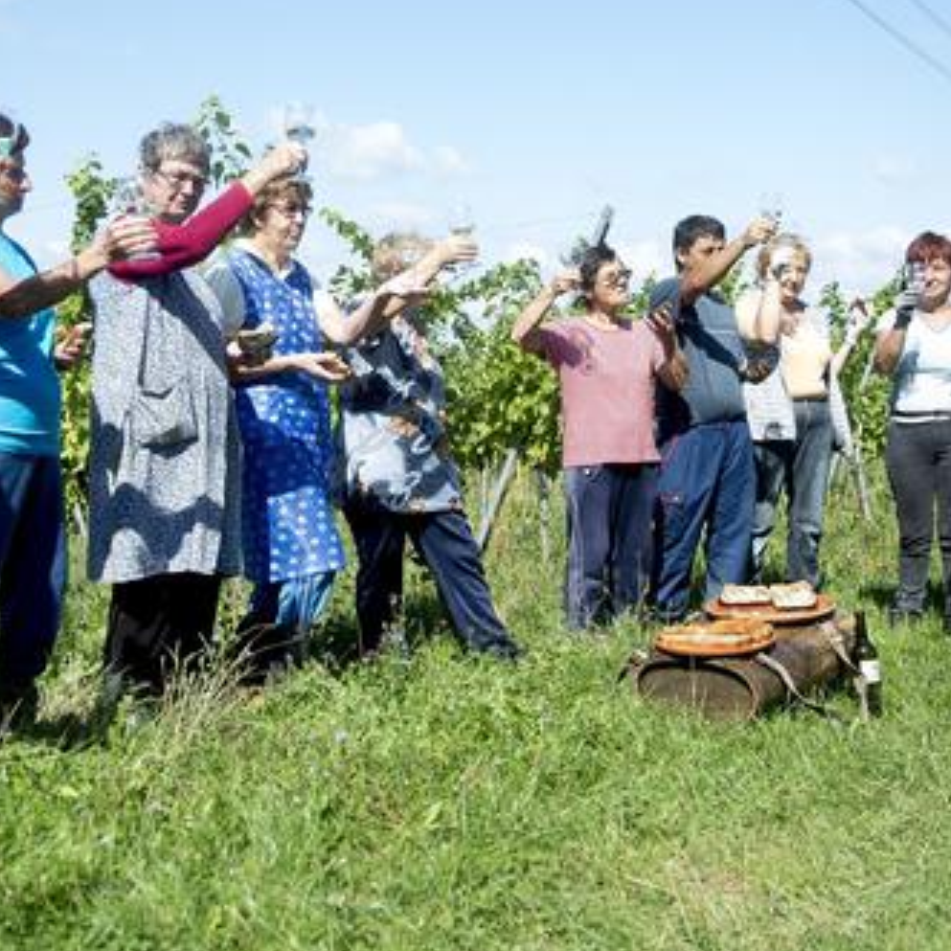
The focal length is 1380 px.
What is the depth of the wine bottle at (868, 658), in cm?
436.9
